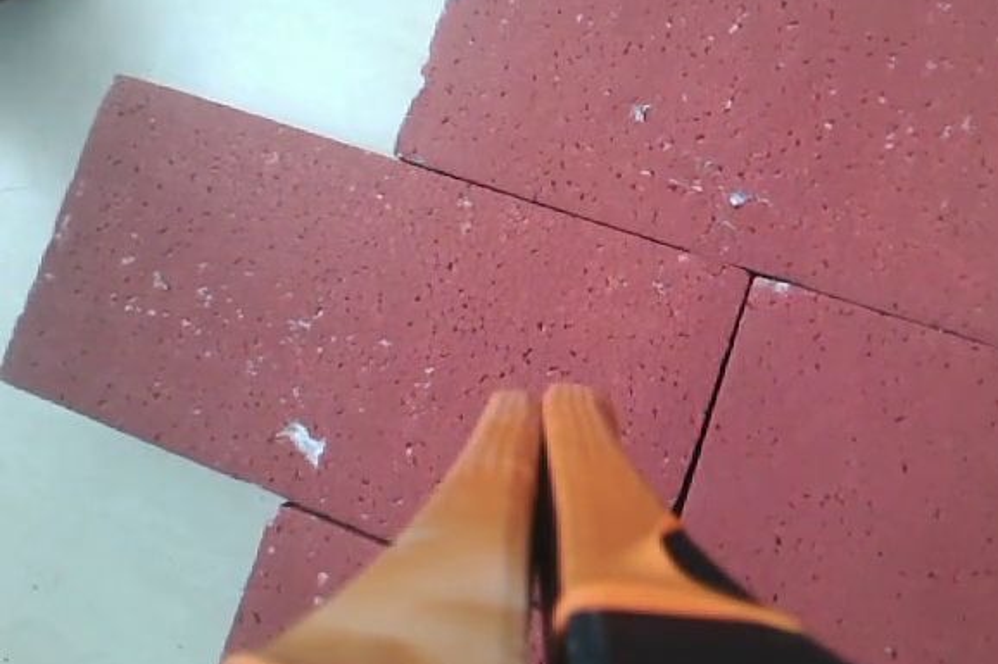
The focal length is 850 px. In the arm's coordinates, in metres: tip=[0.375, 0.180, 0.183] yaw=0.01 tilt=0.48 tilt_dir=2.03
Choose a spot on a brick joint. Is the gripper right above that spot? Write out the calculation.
Brick joint: pixel (720, 378)
Spot straight below the gripper: (644, 364)
Error right in the picture ≈ 0.024 m
Error up in the picture ≈ -0.004 m
Picture right, in the arm's axes = (cos(yaw), sin(yaw)) = (cos(0.01), sin(0.01)) = (1.000, 0.010)
Picture up, in the arm's axes = (-sin(yaw), cos(yaw)) = (-0.010, 1.000)
Move = error right × picture right + error up × picture up = 0.024 × (1.000, 0.010) + (-0.004) × (-0.010, 1.000) = (0.024, -0.004) m
Target = tip + move = (0.375, 0.180) + (0.024, -0.004) = (0.399, 0.176) m
Distance to move = √(0.024² + (-0.004)²) = 0.024 m
Lined up (within 0.02 m)? 0.024 ≥ 0.02, so no
